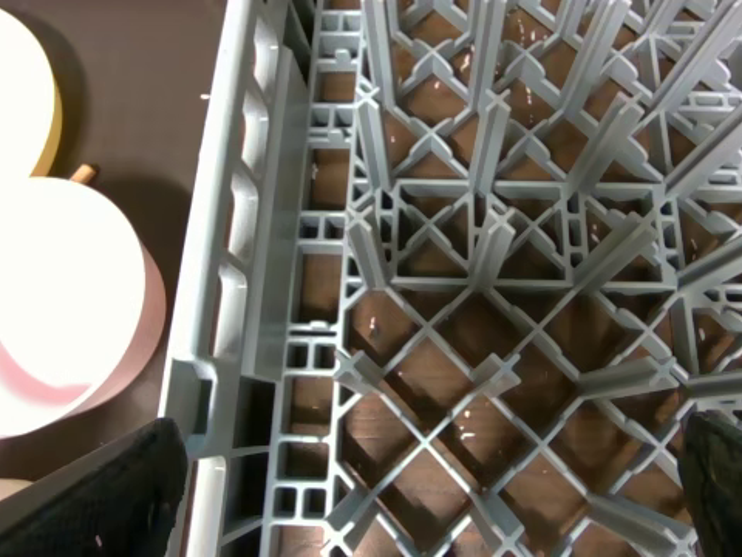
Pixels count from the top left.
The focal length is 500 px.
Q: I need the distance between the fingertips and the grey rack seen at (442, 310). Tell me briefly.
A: Estimated at 6.2 in.
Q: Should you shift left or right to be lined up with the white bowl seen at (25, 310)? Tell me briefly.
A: left
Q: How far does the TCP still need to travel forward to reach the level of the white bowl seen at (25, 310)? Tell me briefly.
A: That'd be 6.3 in.
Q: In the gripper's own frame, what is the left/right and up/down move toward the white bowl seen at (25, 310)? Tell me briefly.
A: It's 8.4 in to the left and 2.2 in down.
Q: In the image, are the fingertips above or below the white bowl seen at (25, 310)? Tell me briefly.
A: The fingertips appear below the white bowl seen at (25, 310) in the image.
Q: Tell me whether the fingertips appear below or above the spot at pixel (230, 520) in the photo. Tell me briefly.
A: The fingertips appear above the spot at pixel (230, 520) in the photo.
